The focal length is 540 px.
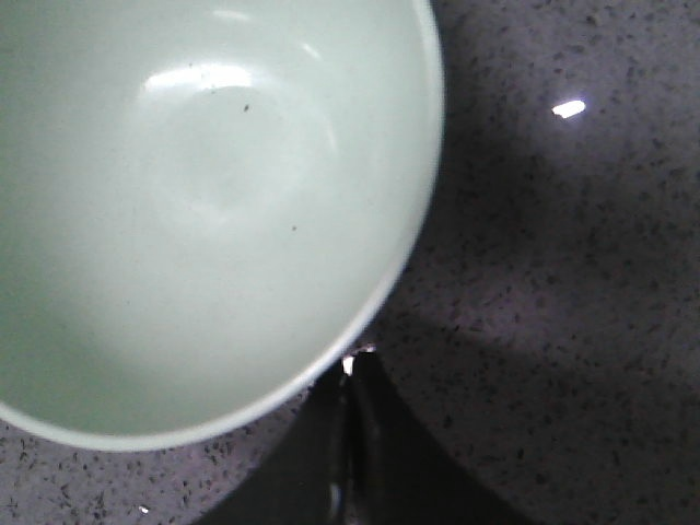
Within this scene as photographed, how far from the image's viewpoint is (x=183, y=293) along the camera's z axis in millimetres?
153

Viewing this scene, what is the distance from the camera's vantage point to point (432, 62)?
10.4 centimetres

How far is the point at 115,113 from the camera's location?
0.536 feet

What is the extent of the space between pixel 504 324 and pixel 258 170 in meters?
0.083

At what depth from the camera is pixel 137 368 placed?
13.4 centimetres

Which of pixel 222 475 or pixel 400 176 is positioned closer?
pixel 400 176

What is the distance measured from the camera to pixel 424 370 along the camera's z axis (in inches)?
5.90

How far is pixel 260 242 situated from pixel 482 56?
3.27 inches

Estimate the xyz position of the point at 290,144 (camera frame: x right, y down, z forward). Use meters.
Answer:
(-0.017, -0.031, 0.158)

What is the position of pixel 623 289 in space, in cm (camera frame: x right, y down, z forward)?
(7.2, 1.0, 14.2)

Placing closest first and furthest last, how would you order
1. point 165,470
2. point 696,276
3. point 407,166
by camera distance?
1. point 407,166
2. point 696,276
3. point 165,470

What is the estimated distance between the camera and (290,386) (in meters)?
0.101

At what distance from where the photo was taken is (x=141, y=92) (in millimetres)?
164

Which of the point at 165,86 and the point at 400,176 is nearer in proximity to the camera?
the point at 400,176

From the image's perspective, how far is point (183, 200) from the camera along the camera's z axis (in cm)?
16.3

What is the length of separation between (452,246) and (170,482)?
0.108 m

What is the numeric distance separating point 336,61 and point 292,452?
10.3 centimetres

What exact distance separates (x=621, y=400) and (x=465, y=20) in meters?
0.113

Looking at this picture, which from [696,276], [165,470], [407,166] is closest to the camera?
[407,166]

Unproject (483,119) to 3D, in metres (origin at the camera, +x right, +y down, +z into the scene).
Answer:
(0.039, -0.037, 0.153)

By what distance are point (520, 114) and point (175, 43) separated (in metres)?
0.102

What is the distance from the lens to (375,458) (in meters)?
0.075
